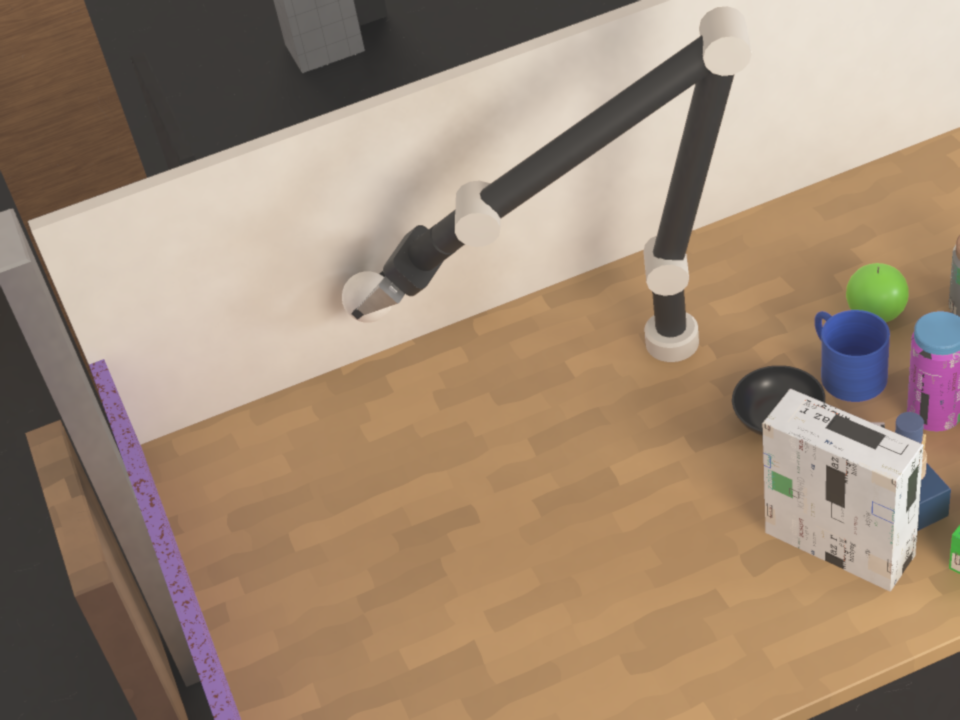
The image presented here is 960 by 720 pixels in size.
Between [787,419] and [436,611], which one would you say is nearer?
[787,419]

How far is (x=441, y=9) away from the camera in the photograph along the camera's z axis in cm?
445.6

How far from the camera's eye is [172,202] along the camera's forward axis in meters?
2.092

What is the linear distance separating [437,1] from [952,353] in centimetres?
268.2

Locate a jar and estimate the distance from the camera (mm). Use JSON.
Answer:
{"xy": [935, 371], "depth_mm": 2074}

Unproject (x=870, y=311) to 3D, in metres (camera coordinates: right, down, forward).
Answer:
(0.508, -0.063, 2.256)

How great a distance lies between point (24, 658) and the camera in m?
3.199

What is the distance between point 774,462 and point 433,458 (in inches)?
18.68

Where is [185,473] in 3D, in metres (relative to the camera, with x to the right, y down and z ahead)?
(-0.387, 0.149, 2.280)

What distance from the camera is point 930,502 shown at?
2027mm

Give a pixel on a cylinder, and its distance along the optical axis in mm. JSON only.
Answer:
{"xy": [910, 426], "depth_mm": 1990}

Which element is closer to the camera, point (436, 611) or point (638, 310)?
point (436, 611)

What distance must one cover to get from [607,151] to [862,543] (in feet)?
2.127

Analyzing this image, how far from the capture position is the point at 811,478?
6.408 ft

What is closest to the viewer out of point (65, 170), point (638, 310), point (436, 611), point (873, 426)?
point (873, 426)

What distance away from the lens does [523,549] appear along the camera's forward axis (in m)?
2.118

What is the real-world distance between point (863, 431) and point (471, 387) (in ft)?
1.951

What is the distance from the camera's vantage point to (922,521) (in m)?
2.046

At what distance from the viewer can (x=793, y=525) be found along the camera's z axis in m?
2.037
